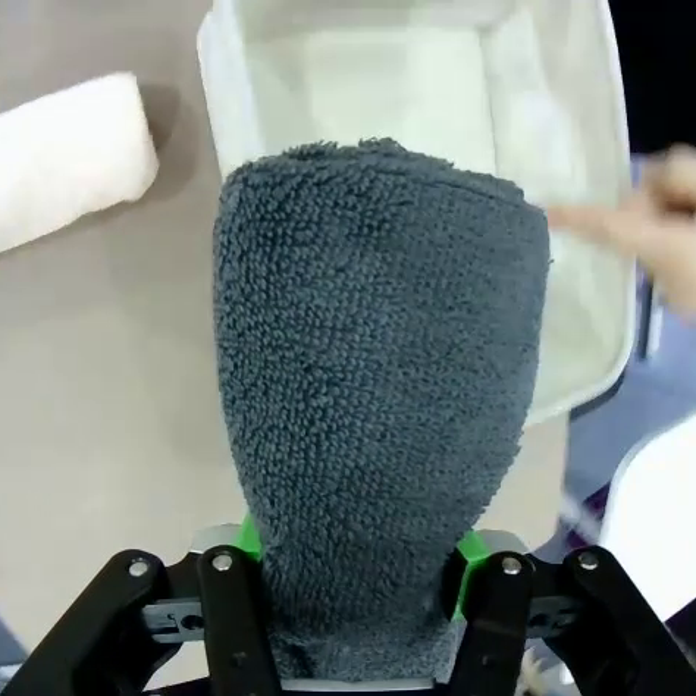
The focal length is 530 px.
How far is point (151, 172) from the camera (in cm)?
26.5
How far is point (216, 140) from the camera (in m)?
0.299
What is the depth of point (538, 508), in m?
0.558
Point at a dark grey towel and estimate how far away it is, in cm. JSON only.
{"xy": [382, 369], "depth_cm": 9.1}
